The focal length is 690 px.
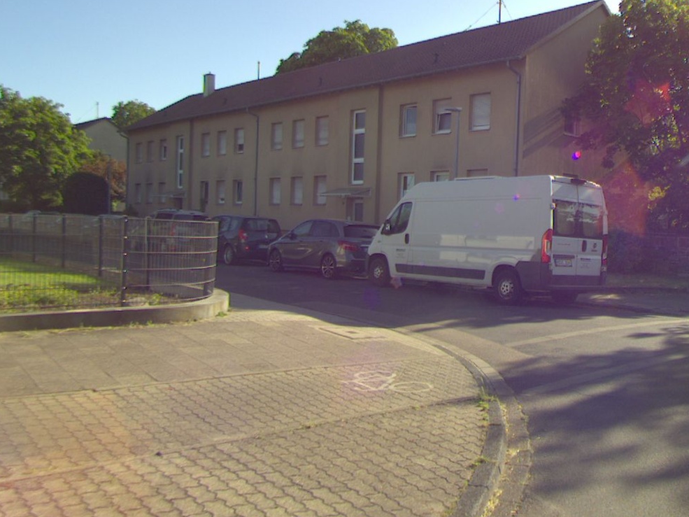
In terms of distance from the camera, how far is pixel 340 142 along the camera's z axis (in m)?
31.7

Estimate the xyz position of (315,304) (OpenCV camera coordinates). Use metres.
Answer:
(-0.49, 0.80, 12.86)

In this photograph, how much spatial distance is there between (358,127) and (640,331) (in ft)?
74.7

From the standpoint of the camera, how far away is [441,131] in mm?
26900

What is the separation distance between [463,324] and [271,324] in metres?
2.88

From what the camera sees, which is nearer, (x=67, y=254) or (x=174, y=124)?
(x=67, y=254)

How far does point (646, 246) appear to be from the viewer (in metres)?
18.6

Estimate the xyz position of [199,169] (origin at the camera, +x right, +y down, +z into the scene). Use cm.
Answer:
(-862, -516, 4348)

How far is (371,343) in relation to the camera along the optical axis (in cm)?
853

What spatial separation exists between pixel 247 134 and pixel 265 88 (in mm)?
3590

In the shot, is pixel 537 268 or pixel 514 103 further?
pixel 514 103

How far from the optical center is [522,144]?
2369 centimetres

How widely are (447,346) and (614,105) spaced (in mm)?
21924

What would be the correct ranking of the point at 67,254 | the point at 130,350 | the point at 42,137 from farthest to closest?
the point at 42,137
the point at 67,254
the point at 130,350

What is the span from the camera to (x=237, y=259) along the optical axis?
23.0 meters

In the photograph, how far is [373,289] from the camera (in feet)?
51.1

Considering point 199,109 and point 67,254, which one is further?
point 199,109

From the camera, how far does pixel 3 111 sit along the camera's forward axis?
54.4m

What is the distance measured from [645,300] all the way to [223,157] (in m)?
30.8

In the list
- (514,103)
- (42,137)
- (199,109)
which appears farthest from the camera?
(42,137)

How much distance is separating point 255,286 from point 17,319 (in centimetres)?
792

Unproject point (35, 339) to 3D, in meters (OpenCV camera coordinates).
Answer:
(-3.13, 0.80, 7.72)

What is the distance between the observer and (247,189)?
38846 mm
